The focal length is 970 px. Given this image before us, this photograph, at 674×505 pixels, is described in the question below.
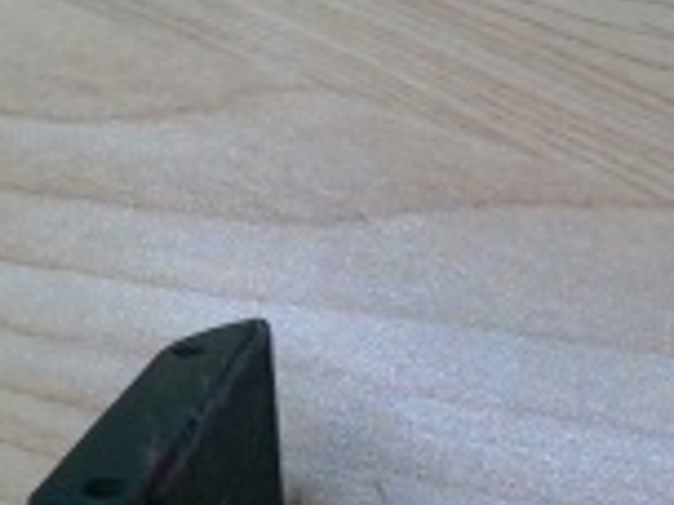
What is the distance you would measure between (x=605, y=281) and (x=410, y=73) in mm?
44

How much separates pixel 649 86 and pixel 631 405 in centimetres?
5.1

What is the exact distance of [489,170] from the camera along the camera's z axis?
13.0 cm

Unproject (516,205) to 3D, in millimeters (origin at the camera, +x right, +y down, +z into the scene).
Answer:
(24, -6, 126)

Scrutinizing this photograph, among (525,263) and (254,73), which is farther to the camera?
(254,73)

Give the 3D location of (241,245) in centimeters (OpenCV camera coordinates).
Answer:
(-1.2, -0.1, 12.8)

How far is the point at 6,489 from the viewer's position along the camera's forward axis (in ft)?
0.370

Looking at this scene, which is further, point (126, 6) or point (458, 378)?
point (126, 6)

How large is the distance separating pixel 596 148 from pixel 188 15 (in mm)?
65

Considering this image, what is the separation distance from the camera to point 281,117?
14.0 cm

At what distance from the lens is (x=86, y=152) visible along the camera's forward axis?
0.460ft

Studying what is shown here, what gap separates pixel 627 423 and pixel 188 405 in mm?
55

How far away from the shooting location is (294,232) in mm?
128

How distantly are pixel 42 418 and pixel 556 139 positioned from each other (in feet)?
0.245

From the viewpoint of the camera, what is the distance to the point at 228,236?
0.424 feet

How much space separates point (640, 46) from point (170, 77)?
68 millimetres

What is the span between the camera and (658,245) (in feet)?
0.396

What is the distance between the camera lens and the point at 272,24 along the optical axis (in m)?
0.150

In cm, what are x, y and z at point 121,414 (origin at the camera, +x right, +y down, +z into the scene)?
(-1.6, 1.3, 7.8)

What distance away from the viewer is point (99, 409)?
117 mm

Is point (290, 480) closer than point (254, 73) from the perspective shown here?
Yes
